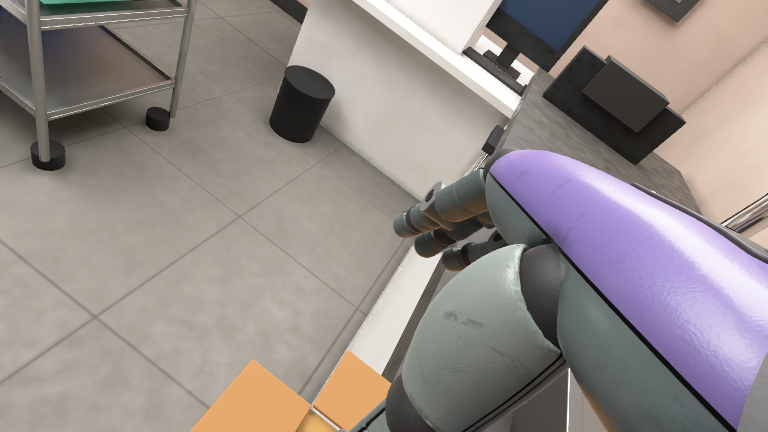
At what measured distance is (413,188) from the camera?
226.4 centimetres

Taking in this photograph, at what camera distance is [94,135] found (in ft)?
4.97

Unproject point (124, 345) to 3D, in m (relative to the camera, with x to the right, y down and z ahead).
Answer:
(-0.728, 0.363, 1.109)

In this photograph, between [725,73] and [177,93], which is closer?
[177,93]

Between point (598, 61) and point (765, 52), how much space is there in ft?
4.49

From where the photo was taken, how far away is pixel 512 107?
1.72 meters

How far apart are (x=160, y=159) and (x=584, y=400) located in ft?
5.40

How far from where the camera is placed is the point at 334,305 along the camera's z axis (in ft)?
5.03

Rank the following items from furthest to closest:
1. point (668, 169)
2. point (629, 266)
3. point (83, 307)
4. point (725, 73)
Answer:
point (725, 73)
point (668, 169)
point (83, 307)
point (629, 266)

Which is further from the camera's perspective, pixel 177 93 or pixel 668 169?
pixel 668 169

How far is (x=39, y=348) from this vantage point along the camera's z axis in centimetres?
101.5

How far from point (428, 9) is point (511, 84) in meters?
0.52

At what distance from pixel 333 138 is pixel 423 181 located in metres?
0.58

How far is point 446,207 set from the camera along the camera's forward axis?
15.6cm

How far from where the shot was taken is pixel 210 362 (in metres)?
1.19

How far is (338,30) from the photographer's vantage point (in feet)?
6.55

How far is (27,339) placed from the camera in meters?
1.01

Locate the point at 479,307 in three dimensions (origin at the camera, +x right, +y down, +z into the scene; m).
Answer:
(0.020, 0.019, 0.081)

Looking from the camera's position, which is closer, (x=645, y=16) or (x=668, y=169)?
(x=668, y=169)

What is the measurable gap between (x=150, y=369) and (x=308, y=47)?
168.2 centimetres

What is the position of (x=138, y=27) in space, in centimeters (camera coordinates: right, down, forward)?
(-129.7, -99.6, 208.8)

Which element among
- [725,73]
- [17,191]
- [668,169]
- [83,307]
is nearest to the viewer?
[83,307]

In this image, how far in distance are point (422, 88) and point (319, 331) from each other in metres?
1.26
